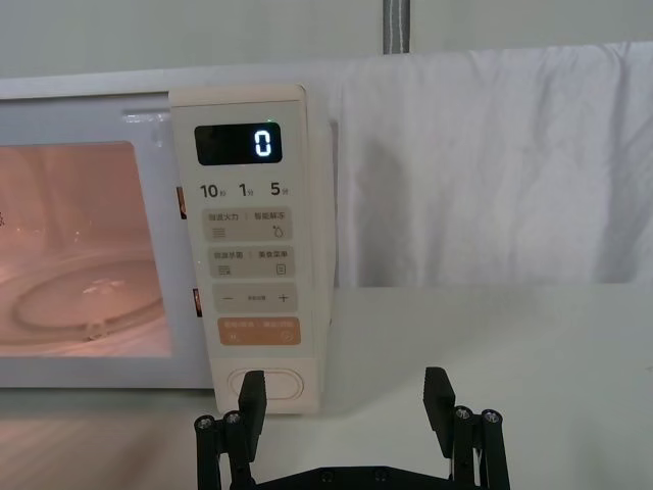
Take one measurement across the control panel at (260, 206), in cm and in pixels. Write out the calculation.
True size ≈ 23.9 cm
Endpoints: (245, 85), (286, 413)
Apparent size = √((286 - 245)² + (413 - 85)²) = 331 px
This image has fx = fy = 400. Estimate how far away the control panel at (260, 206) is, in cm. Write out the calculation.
Distance from the camera = focal length · true size / apparent size = 400 · 23.9 / 331 = 28.9 cm
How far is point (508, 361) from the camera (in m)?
0.389
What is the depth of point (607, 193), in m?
0.575
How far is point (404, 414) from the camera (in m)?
0.329
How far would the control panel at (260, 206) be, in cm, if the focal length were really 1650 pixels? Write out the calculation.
Distance from the camera = focal length · true size / apparent size = 1650 · 23.9 / 331 = 119.1 cm
